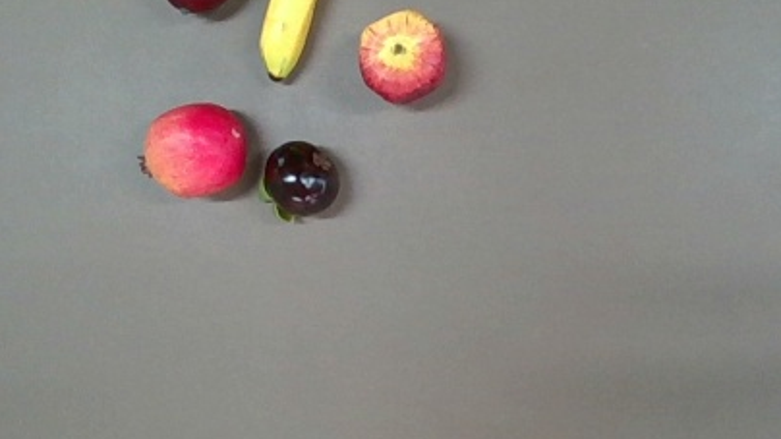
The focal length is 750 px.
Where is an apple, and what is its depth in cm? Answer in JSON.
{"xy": [401, 43], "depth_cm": 56.2}
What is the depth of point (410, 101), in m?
0.596
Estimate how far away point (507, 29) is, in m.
0.616
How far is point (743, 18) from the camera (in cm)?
60.4
